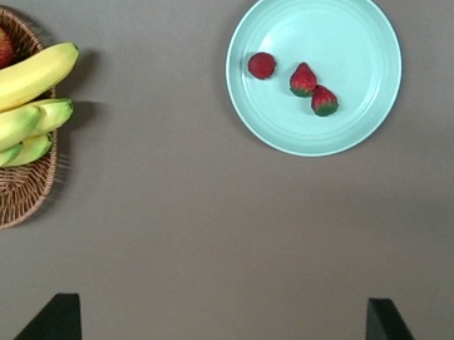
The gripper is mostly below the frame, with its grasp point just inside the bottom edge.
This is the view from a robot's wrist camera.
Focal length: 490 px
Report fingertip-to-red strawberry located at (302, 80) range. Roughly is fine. about 16in
